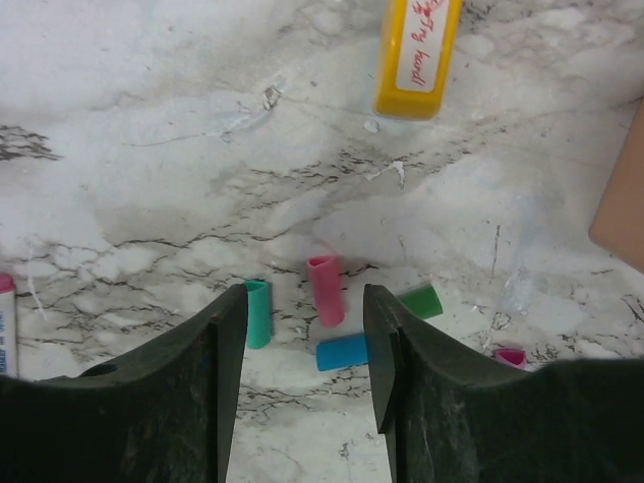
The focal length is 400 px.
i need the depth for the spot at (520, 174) 16 centimeters
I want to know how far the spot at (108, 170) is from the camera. 18 centimeters
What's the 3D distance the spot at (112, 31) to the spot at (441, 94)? 14 centimeters
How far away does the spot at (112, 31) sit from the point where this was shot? 16 centimeters
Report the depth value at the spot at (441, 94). 11 centimeters
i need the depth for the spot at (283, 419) 21 centimeters
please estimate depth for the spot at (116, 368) 7 centimeters
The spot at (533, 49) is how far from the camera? 14 centimeters
